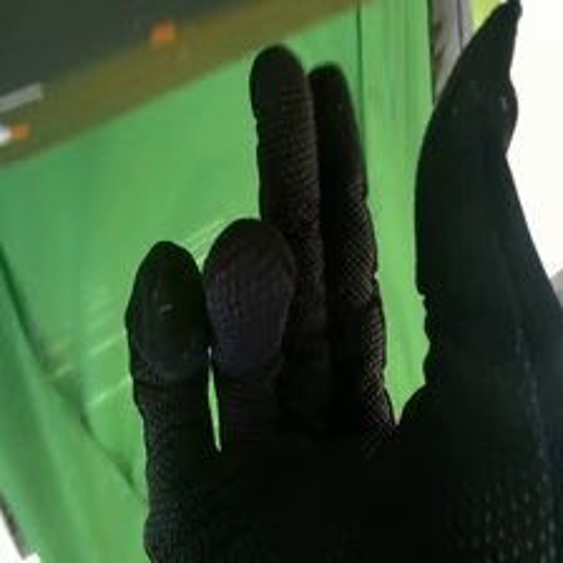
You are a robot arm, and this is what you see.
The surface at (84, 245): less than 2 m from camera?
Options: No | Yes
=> Yes
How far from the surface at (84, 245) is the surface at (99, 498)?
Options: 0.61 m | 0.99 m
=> 0.61 m
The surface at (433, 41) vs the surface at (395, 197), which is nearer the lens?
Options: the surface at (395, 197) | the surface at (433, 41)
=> the surface at (395, 197)
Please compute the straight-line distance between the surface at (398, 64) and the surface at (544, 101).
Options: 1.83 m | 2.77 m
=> 1.83 m
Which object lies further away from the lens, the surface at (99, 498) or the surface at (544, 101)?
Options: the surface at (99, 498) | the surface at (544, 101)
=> the surface at (544, 101)
